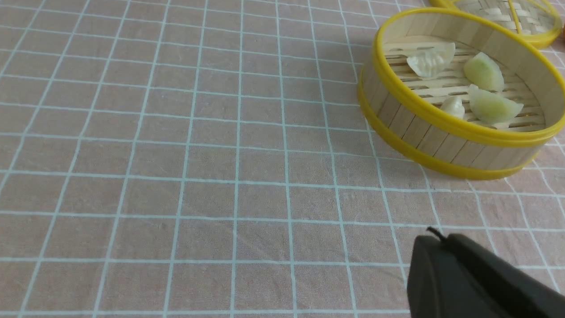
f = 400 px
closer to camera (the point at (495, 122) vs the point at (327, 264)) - the point at (327, 264)
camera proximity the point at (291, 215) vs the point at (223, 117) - the point at (291, 215)
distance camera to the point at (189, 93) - 43 centimeters
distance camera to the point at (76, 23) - 48 centimeters
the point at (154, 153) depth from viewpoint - 38 centimeters
